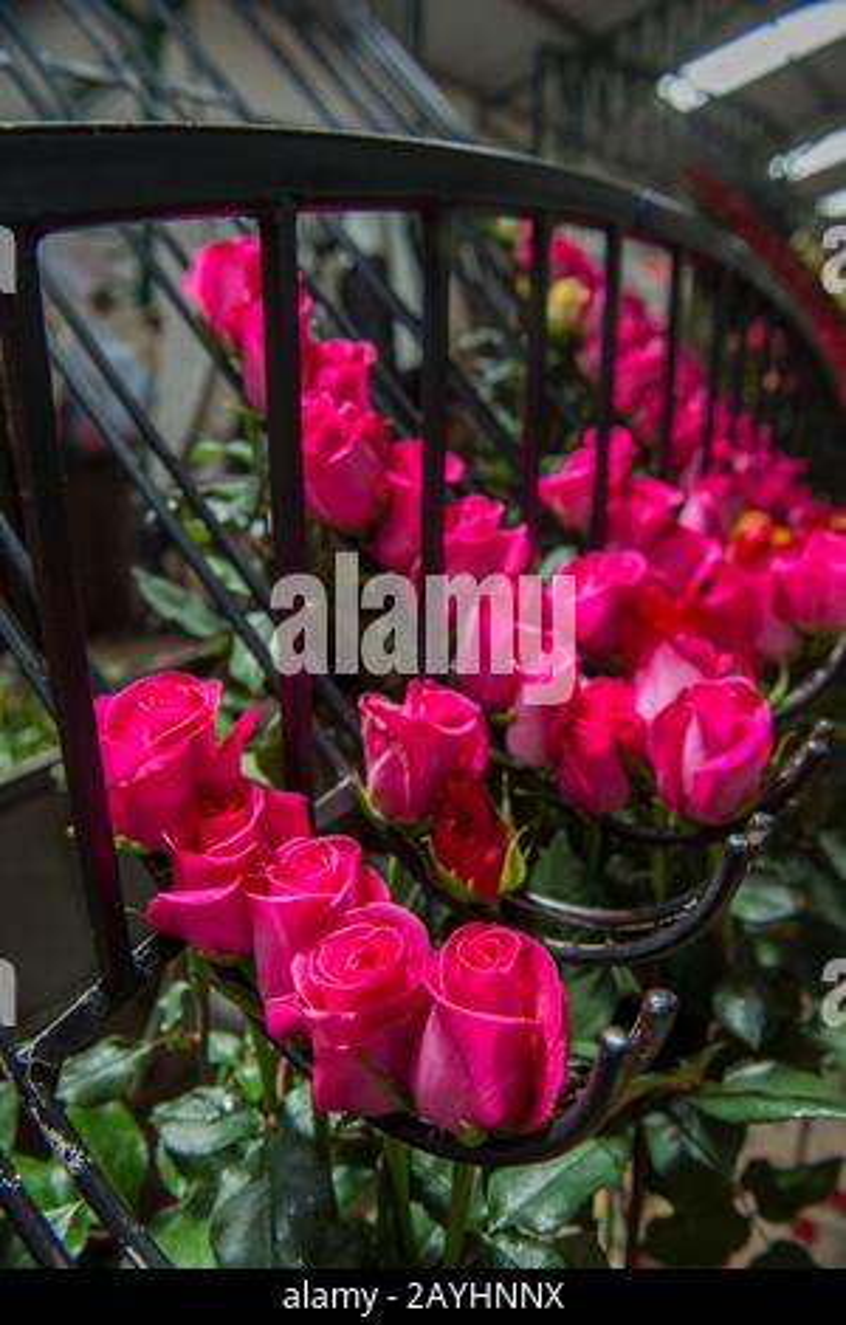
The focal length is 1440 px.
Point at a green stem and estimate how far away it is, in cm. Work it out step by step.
Position in the image: (401, 1196)
Edges: (390, 1137), (410, 1264)
Size in the image = sqrt((410 - 390)**2 + (1264 - 1137)**2) = 129 px
Actual size ~ 4.8 cm
Distance from the camera = focal length * actual size / size in the image = 1440 * 4.8 / 129 = 53.6 cm
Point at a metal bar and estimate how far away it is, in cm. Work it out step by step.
Position in the image: (289, 469)
Edges: (277, 210), (300, 790)
Size in the image = sqrt((300 - 277)**2 + (790 - 210)**2) = 580 px
Actual size ~ 20.4 cm
Distance from the camera = focal length * actual size / size in the image = 1440 * 20.4 / 580 = 50.6 cm
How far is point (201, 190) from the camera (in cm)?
42.4
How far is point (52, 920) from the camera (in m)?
0.716
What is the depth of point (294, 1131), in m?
0.542
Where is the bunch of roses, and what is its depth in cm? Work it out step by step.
Position in the image: (328, 931)
Edges: (97, 717), (542, 1117)
Size in the image = sqrt((542 - 97)**2 + (1117 - 717)**2) = 598 px
Actual size ~ 18.7 cm
Distance from the camera = focal length * actual size / size in the image = 1440 * 18.7 / 598 = 45.0 cm
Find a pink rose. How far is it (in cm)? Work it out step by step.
Position in the image: (224, 849)
Edges: (195, 945), (258, 706)
Size in the image = sqrt((258 - 195)**2 + (945 - 706)**2) = 247 px
Actual size ~ 8.2 cm
Distance from the camera = focal length * actual size / size in the image = 1440 * 8.2 / 247 = 47.8 cm
